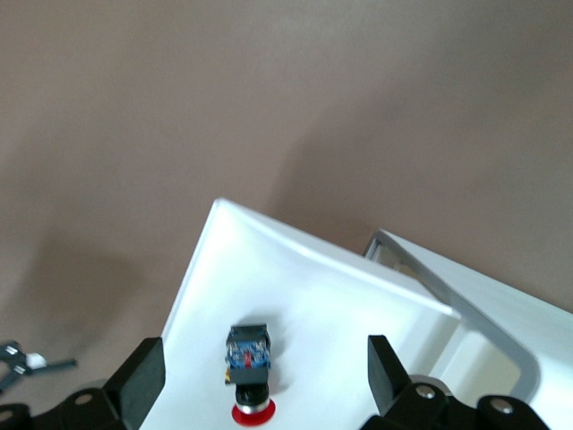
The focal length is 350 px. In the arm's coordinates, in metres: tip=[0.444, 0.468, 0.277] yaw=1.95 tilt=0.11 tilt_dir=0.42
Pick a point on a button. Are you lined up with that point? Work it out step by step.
Button: pixel (248, 358)
Going straight down, the gripper lands at: (273, 250)
Gap right in the picture: about -0.022 m
Gap up in the picture: about -0.084 m
Picture right, in the arm's axes = (cos(yaw), sin(yaw)) = (cos(1.95), sin(1.95)) = (-0.370, 0.929)
Picture up, in the arm's axes = (-sin(yaw), cos(yaw)) = (-0.929, -0.370)
Move = gap right * picture right + gap up * picture up = -0.022 * (-0.370, 0.929) + (-0.084) * (-0.929, -0.370) = (0.086, 0.011) m
New position = tip + move = (0.444, 0.468) + (0.086, 0.011) = (0.530, 0.479) m
Distance to move = sqrt(0.086^2 + 0.011^2) = 0.087 m
Lined up (within 0.02 m)? 0.087 >= 0.02, so no
